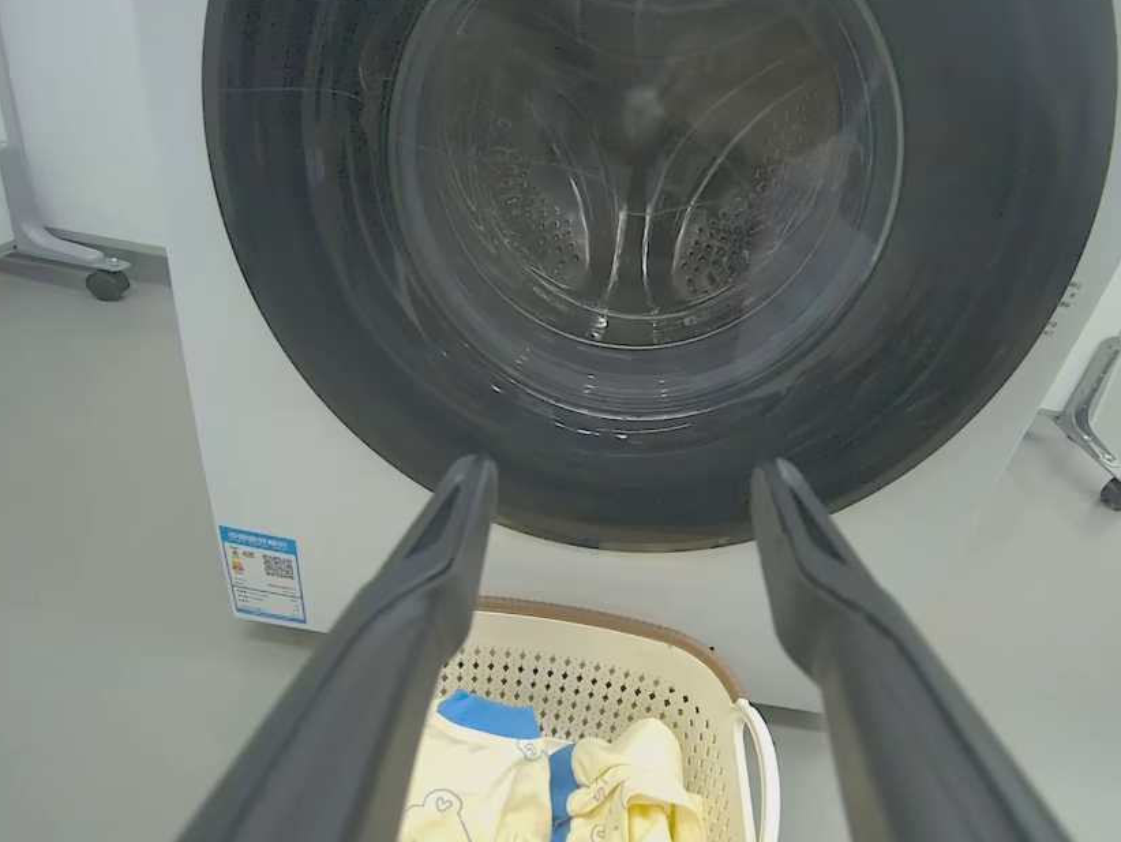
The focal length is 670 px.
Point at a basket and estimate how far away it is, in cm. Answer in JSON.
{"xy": [599, 669], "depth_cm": 56.5}
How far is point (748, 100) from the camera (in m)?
0.403
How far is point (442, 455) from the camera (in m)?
0.467
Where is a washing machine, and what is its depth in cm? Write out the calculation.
Location: (636, 167)
Edge pixels: (177, 305), (1091, 305)
Apparent span = 1091 - 177 = 914 px
Actual span ~ 61.5 cm
Depth = focal length * actual span / apparent span = 670 * 61.5 / 914 = 45.1 cm
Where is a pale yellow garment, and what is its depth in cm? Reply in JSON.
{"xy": [636, 839], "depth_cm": 44.2}
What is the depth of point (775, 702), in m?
0.648
